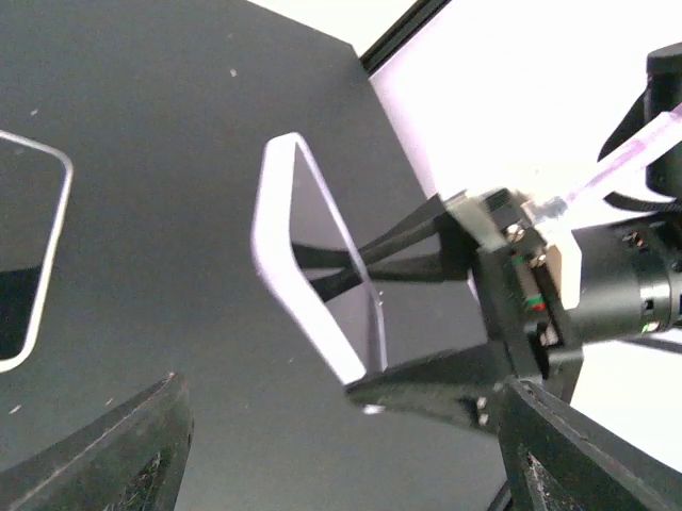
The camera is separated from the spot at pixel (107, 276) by 29 centimeters.
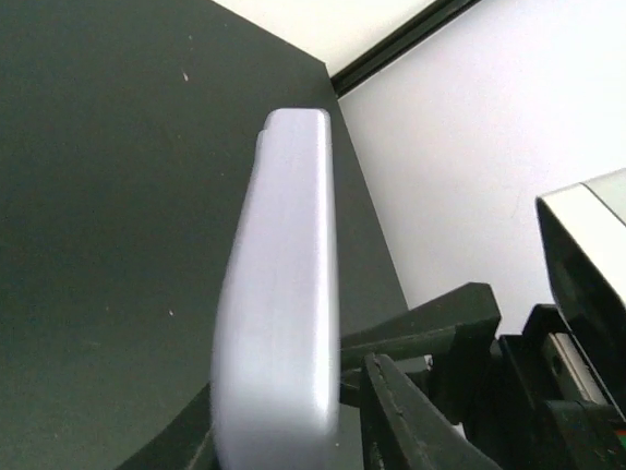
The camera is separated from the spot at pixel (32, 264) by 26 centimeters.
